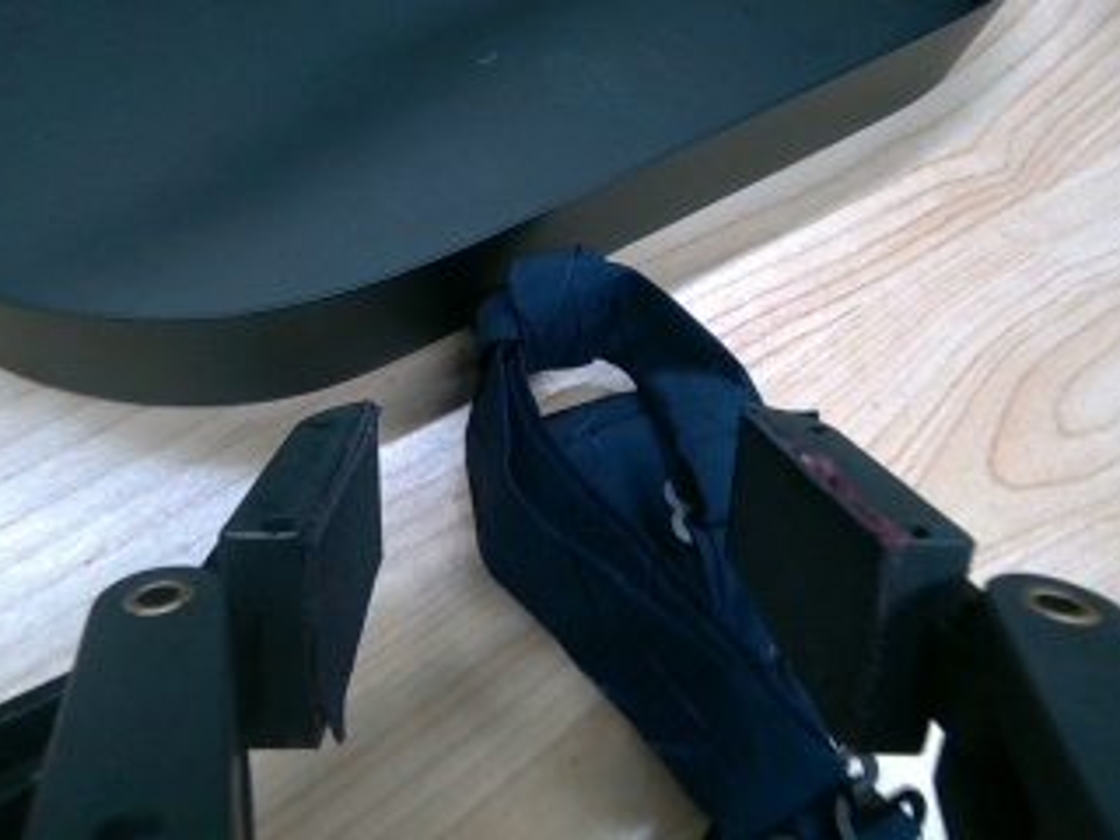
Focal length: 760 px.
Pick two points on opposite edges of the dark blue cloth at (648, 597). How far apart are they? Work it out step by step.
Physical size ≈ 8.8 cm
Endpoints: (567, 253), (695, 795)
Size in pixels = √((695 - 567)² + (795 - 253)²) = 557 px
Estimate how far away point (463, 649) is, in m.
0.124
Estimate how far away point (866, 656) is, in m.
0.071
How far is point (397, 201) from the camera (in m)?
0.157
